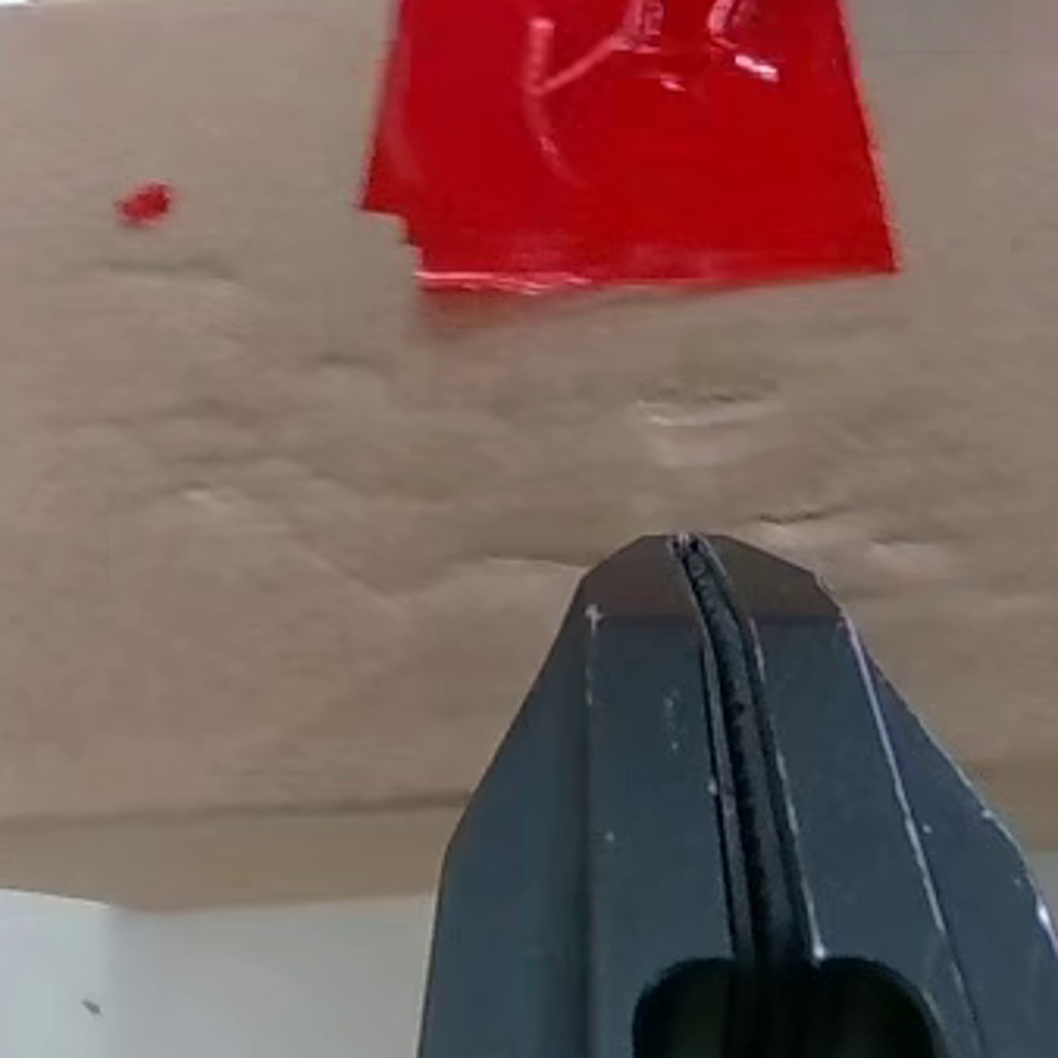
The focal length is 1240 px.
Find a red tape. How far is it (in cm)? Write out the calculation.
Location: (605, 117)
Opposite edges: (377, 137), (855, 97)
Size in the image = sqrt((855 - 377)**2 + (137 - 97)**2) = 480 px
Actual size ~ 4.7 cm
Distance = focal length * actual size / size in the image = 1240 * 4.7 / 480 = 12.1 cm
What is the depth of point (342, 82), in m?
0.126
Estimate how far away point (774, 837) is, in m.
0.062
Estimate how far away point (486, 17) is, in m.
0.128
